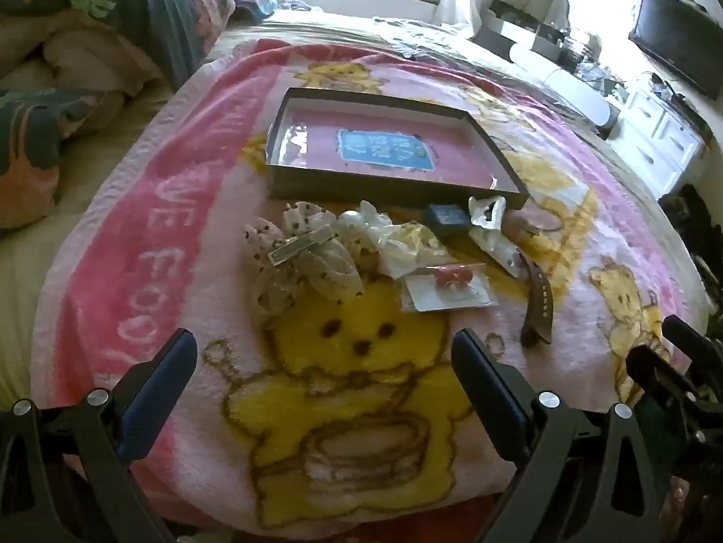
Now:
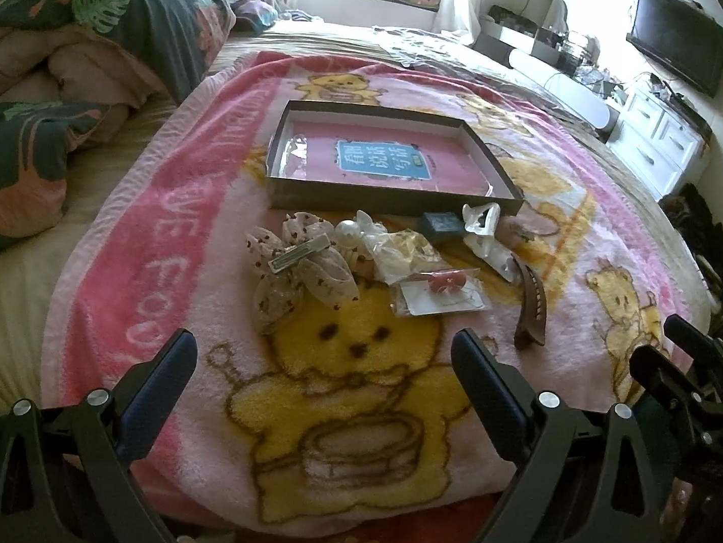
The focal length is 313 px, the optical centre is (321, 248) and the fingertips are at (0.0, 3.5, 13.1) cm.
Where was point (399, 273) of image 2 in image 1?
[405, 267]
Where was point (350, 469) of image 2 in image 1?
[353, 472]
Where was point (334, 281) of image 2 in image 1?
[337, 275]
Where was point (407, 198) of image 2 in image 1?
[411, 189]
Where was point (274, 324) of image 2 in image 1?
[274, 320]
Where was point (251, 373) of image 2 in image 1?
[250, 371]
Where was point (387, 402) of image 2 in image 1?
[392, 402]
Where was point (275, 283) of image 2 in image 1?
[275, 276]
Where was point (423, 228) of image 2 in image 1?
[428, 221]
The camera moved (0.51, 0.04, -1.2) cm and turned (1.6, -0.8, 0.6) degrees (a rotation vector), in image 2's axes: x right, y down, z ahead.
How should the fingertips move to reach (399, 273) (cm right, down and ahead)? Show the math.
In image 1: (405, 267)
Lens distortion: small
Corrected for the turn = (405, 267) rotated by (-1.6, 0.8, -0.6) degrees = (410, 275)
Disparity in x = 410 - 399 = 11 px
Pixels from centre = 410 - 321 = 89 px
Depth = (focal length · move right - pixels from centre · move ahead) / disparity = (313 · 0.51 - 89 · (-1.2)) / 11 = (159.63 - (-106.8)) / 11 = 266.43 / 11 = 24.2 cm
Right of the camera ≈ 6.3 cm
Down from the camera ≈ 2.0 cm
From the fingertips = (right, down, depth) - fingertips = (6.3, 2.0, 24.2) - (0.0, 3.5, 13.1) = (6.3, -1.5, 11.1) cm
Between the fingers? no
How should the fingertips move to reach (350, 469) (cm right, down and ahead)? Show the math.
In image 1: (353, 472)
Lens distortion: too large to triangulate
Estimated depth ≈ 16.8 cm
Right of the camera ≈ 1.9 cm
Down from the camera ≈ 14.6 cm
From the fingertips = (right, down, depth) - fingertips = (1.9, 14.6, 16.8) - (0.0, 3.5, 13.1) = (1.9, 11.1, 3.7) cm
Between the fingers? no
